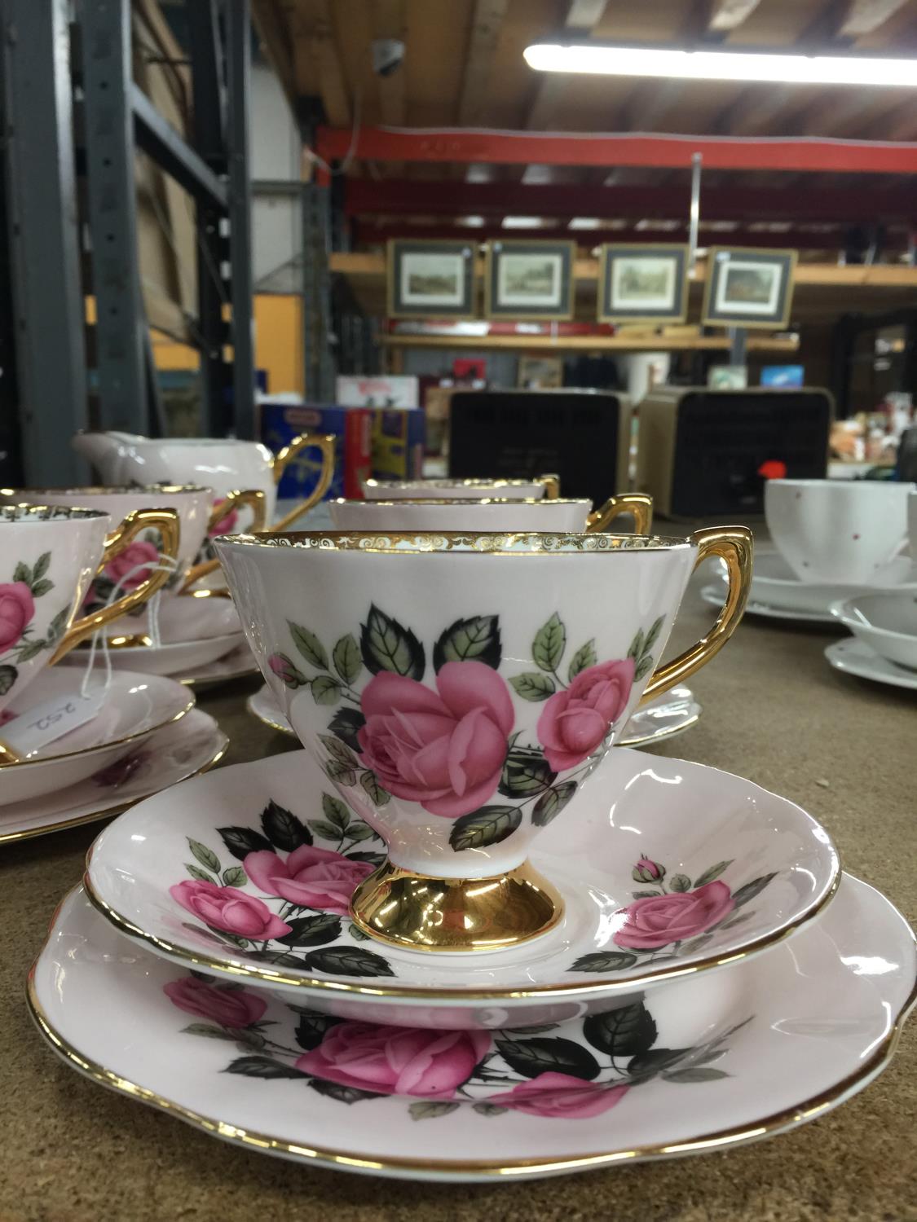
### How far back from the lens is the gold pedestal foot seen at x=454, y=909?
252 millimeters.

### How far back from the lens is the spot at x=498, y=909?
252 millimeters.

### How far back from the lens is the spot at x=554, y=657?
237 millimeters.

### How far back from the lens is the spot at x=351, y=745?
246 millimeters.

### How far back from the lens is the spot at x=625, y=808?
292 millimeters.

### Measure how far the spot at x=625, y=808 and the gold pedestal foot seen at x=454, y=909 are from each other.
56 millimeters.

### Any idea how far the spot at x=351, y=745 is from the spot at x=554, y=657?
41 millimeters.

